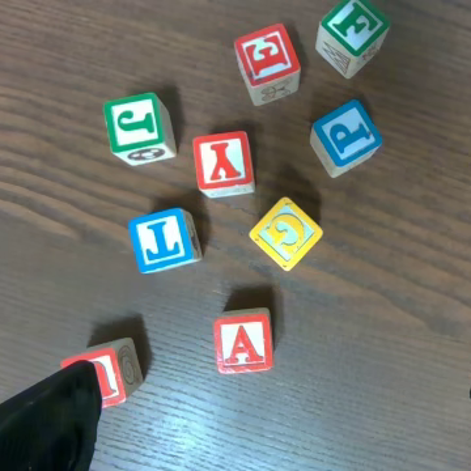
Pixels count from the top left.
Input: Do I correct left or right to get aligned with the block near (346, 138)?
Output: Right
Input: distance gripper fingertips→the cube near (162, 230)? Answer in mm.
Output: 155 mm
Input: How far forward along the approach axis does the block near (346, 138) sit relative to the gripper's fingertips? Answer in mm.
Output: 165 mm
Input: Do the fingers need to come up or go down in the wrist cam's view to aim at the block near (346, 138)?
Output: Up
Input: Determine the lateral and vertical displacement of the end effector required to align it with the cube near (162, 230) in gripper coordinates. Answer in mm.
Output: Left 65 mm and down 27 mm
